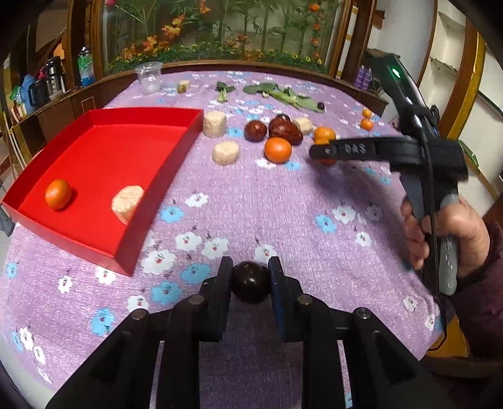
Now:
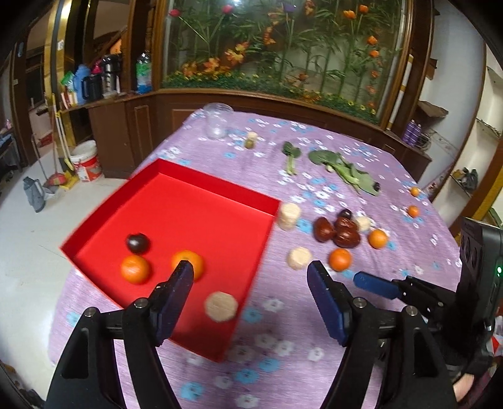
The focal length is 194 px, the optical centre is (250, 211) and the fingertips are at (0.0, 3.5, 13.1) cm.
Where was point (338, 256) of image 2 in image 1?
[274, 143]
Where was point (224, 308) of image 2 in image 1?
[128, 198]
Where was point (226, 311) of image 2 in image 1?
[130, 200]
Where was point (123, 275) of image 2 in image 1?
[47, 201]
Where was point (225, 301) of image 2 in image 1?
[131, 192]
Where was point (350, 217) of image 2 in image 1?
[288, 120]
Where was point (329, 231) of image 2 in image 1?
[261, 127]
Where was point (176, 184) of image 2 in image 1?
[107, 129]
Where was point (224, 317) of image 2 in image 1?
[127, 206]
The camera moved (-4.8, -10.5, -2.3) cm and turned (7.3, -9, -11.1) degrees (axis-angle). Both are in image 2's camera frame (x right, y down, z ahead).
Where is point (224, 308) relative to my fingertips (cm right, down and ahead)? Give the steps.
Match in image 1: (128, 198)
Lens distortion: too large to triangulate
Depth ≈ 17.5 cm
Right of the camera ≈ -2.7 cm
Down from the camera ≈ 9.6 cm
From the fingertips = (right, down, depth) - fingertips = (-2.7, 9.6, 17.5) - (0.0, 3.5, 13.1) = (-2.7, 6.1, 4.4) cm
Between the fingers? no
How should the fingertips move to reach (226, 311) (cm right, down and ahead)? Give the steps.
Match in image 1: (130, 200)
Lens distortion: too large to triangulate
Depth ≈ 17.2 cm
Right of the camera ≈ -2.4 cm
Down from the camera ≈ 9.9 cm
From the fingertips = (right, down, depth) - fingertips = (-2.4, 9.9, 17.2) - (0.0, 3.5, 13.1) = (-2.4, 6.4, 4.1) cm
Between the fingers? no
